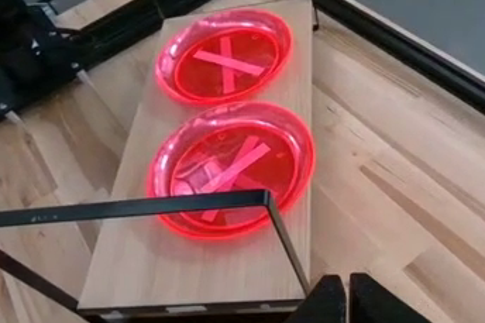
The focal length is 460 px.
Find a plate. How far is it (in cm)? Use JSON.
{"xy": [223, 58], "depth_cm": 53.1}
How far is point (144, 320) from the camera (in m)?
0.42
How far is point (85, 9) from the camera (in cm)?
74.3
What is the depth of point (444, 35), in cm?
190.3
